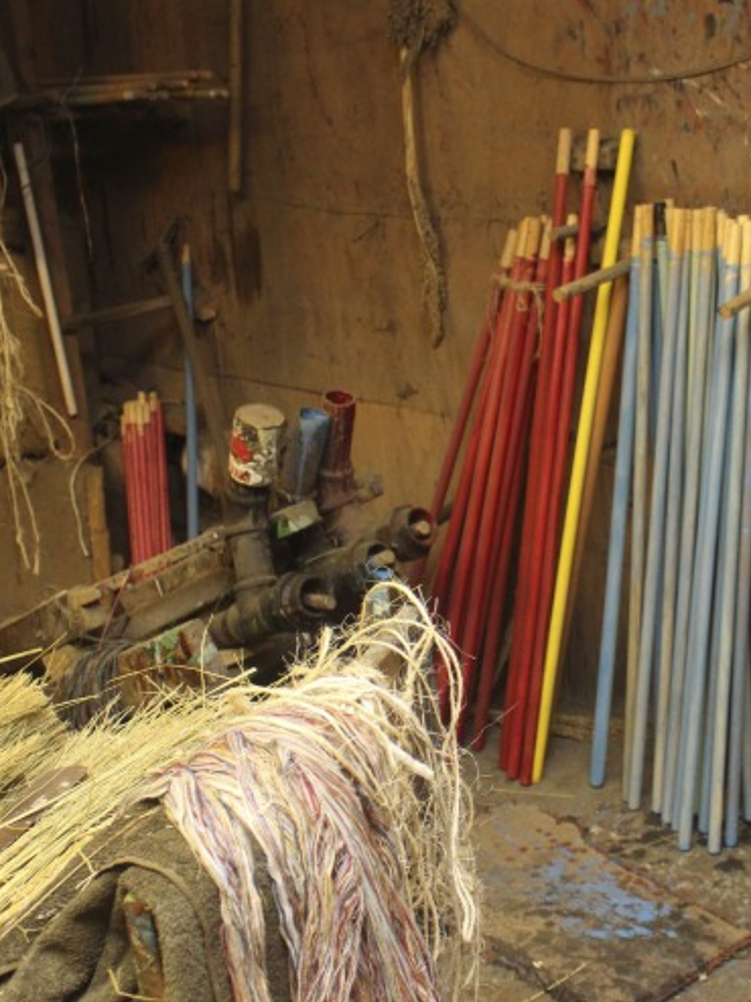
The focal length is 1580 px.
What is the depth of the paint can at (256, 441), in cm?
404.3
